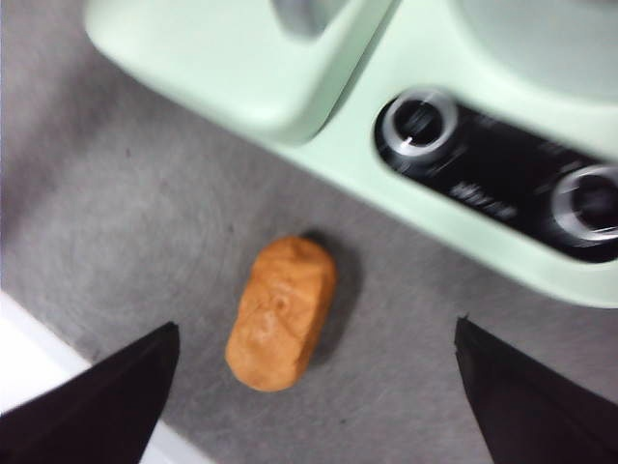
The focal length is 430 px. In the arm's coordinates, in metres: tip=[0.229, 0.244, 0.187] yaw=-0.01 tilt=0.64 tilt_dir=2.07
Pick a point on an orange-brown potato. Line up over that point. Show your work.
Orange-brown potato: at (286, 299)
Where the gripper would land: (402, 321)
Offset right in the image ≈ -0.058 m
Offset up in the image ≈ 0.012 m
Image right, in the arm's axes = (cos(yaw), sin(yaw)) = (cos(-0.01), sin(-0.01)) = (1.000, -0.010)
Image up, in the arm's axes = (-sin(yaw), cos(yaw)) = (0.010, 1.000)
Move = offset right × image right + offset up × image up = -0.058 × (1.000, -0.010) + 0.012 × (0.010, 1.000) = (-0.058, 0.013) m
New position = tip + move = (0.229, 0.244) + (-0.058, 0.013) = (0.171, 0.257) m
Length of the move = √((-0.058)² + 0.013²) = 0.059 m
Lined up already (within 0.02 m)? 0.059 ≥ 0.02, so no
